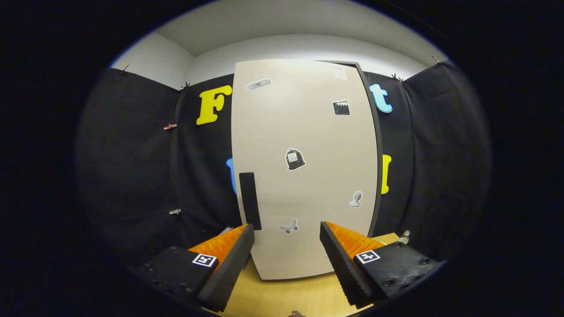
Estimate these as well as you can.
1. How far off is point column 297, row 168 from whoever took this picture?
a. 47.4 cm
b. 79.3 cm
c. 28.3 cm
c. 28.3 cm
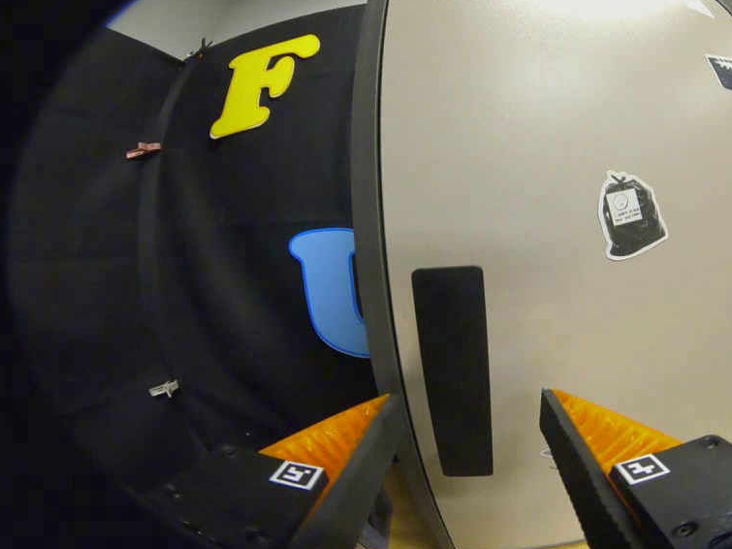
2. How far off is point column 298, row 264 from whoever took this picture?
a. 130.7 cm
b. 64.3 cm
b. 64.3 cm
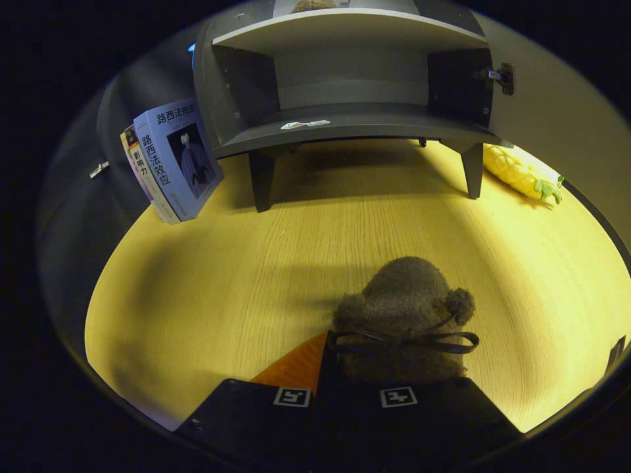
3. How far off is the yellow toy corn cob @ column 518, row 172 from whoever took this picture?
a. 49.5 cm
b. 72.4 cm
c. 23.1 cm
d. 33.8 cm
c. 23.1 cm
